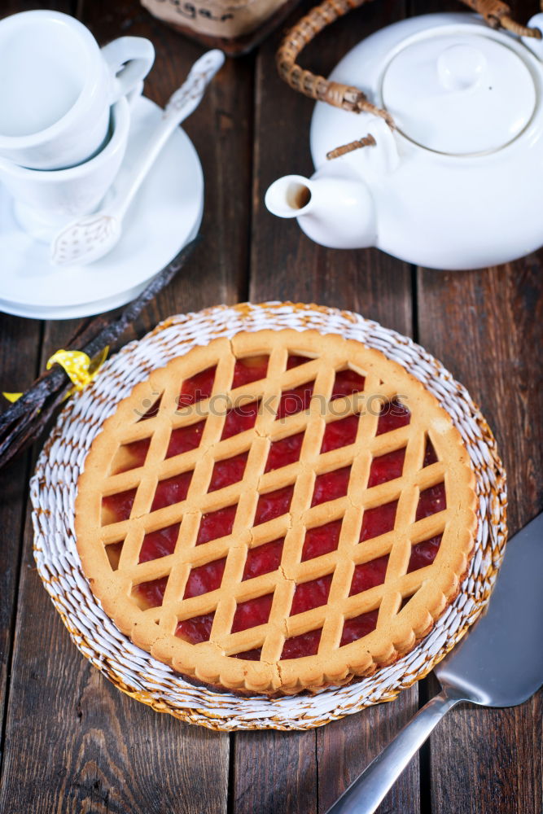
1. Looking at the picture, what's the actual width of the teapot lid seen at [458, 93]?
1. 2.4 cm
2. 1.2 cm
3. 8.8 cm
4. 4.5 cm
3. 8.8 cm
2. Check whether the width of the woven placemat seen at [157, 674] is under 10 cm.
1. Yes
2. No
2. No
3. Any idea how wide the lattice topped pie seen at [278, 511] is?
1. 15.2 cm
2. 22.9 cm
2. 22.9 cm
